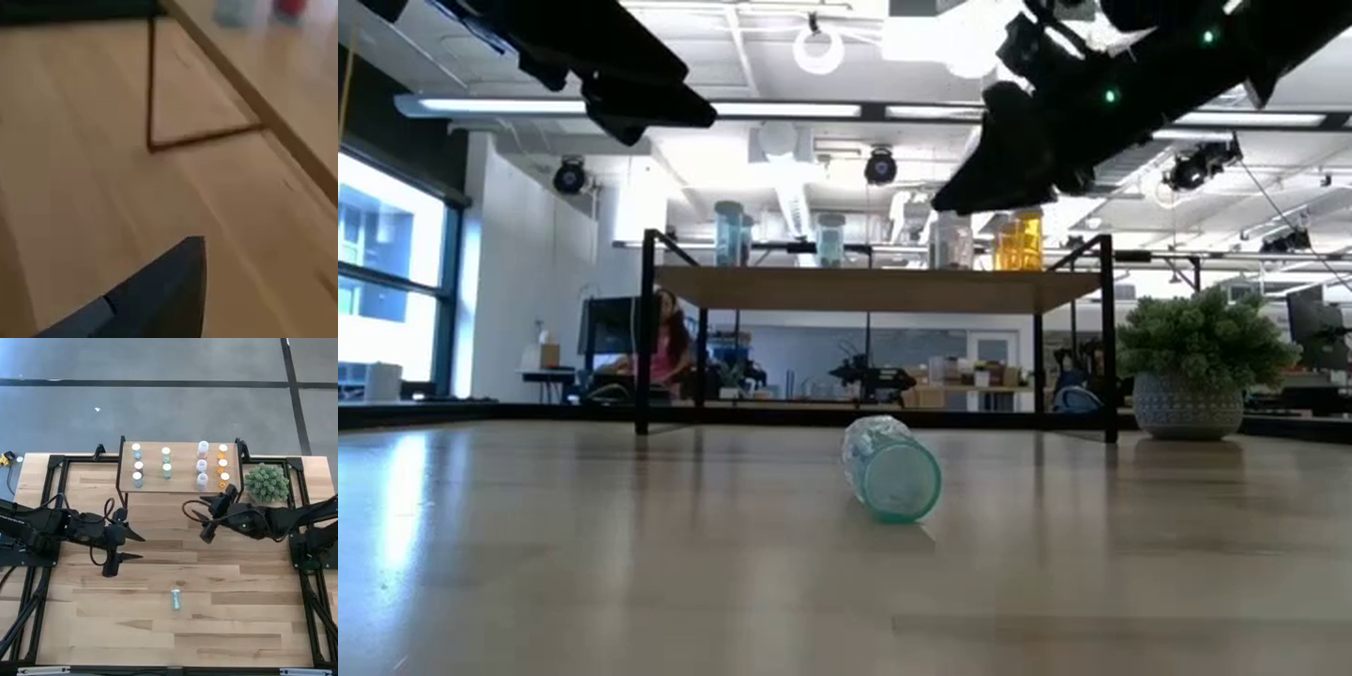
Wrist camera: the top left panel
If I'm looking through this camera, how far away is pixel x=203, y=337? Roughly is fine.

Close to 28 centimetres.

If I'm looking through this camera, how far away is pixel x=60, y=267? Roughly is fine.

Close to 32 centimetres.

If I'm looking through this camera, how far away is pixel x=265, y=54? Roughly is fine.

Close to 25 centimetres.

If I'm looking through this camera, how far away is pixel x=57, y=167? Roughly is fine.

Close to 39 centimetres.

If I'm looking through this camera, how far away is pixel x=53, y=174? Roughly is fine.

Close to 38 centimetres.

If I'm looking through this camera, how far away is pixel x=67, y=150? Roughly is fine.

Close to 41 centimetres.

